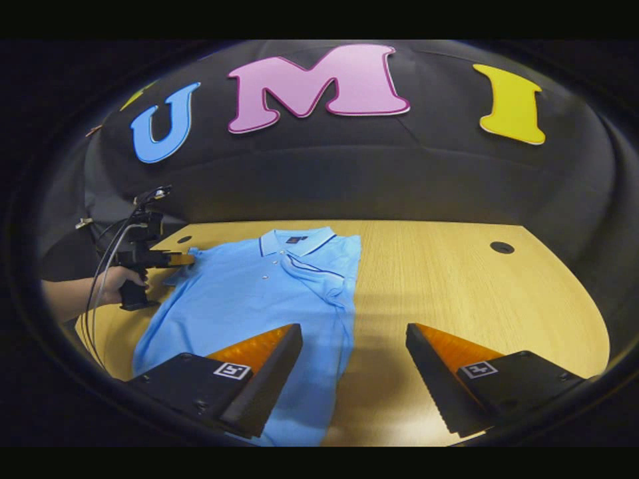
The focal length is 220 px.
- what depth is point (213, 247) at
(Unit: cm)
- Estimated at 49.5 cm.
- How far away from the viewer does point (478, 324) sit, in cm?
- Around 18.5 cm.
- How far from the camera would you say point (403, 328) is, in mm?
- Somewhere near 209 mm.
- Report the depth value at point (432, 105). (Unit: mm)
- 301 mm, roughly.
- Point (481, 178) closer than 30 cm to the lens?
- no
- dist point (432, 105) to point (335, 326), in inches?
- Close to 17.9 in.
